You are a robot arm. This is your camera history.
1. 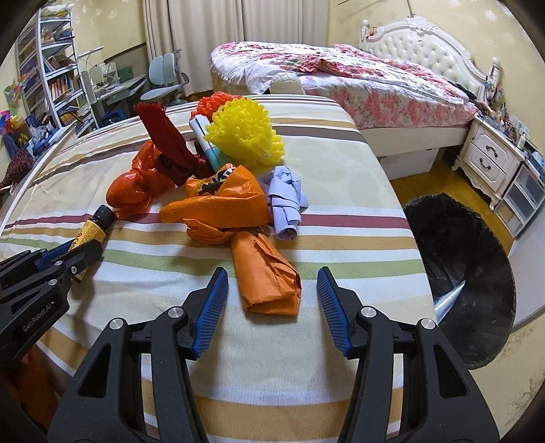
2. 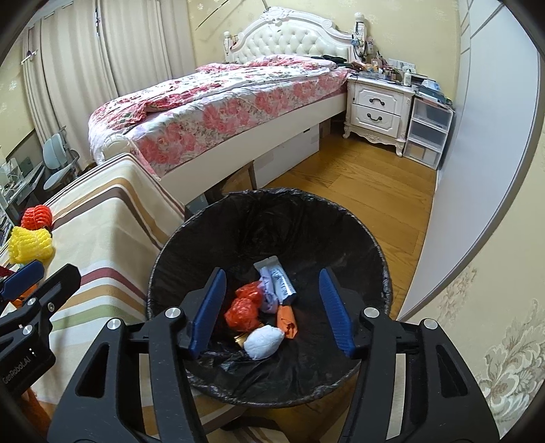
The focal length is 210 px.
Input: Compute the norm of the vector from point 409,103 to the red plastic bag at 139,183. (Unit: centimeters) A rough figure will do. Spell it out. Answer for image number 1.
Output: one hundred two centimetres
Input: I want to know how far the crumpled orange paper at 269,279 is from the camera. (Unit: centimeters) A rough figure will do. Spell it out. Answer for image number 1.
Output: eleven centimetres
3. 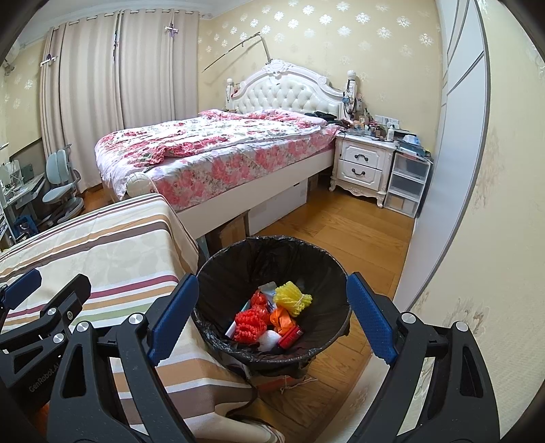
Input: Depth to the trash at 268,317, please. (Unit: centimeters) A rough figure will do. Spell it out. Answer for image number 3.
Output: thirty-seven centimetres
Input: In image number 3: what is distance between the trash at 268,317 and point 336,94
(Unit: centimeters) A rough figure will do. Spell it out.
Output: two hundred thirteen centimetres
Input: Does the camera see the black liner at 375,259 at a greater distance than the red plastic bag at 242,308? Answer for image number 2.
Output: no
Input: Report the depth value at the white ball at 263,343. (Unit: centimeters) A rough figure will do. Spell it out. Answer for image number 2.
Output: twenty-three centimetres
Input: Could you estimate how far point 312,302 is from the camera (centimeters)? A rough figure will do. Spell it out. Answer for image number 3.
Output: thirty-eight centimetres
